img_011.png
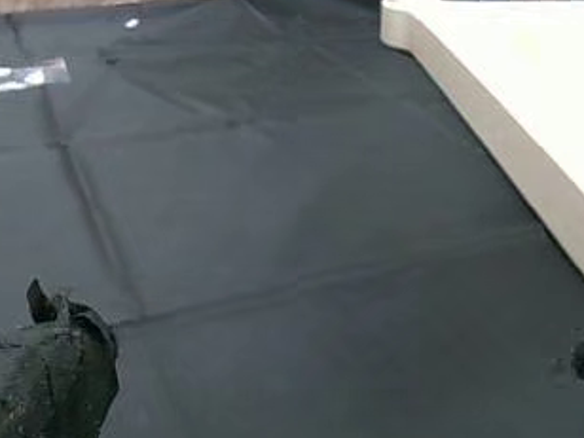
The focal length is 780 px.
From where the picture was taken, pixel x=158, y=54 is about 594 mm away.
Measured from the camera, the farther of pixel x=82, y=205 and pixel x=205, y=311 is pixel x=82, y=205.
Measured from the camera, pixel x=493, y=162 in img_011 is 429 mm away.
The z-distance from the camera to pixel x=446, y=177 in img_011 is 410 mm.
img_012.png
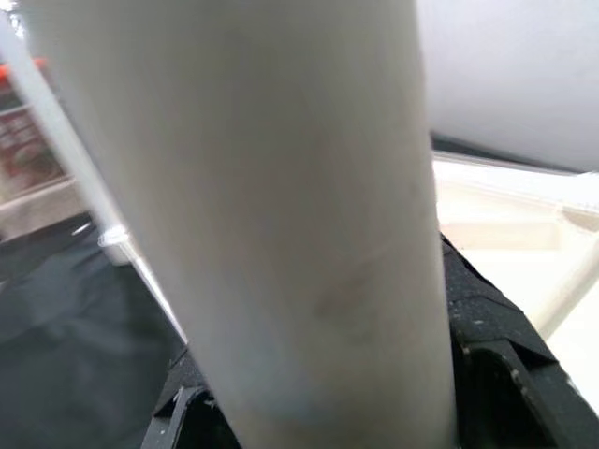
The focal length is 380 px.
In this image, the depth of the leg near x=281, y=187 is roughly 51 mm.
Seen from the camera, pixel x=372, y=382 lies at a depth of 63 mm.
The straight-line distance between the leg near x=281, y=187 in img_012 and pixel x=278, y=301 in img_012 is 17 mm.
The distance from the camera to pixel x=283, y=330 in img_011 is 285 mm.
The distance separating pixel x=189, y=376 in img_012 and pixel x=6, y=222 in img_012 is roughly 484 mm.
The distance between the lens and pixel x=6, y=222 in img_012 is 434 mm.
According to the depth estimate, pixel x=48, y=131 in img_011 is 449 mm from the camera.
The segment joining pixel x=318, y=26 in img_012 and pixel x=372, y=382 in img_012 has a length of 54 mm.
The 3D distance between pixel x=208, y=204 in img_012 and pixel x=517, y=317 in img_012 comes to 55 mm.
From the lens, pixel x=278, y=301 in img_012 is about 56 mm away.
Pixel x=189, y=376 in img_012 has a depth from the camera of 69 mm.
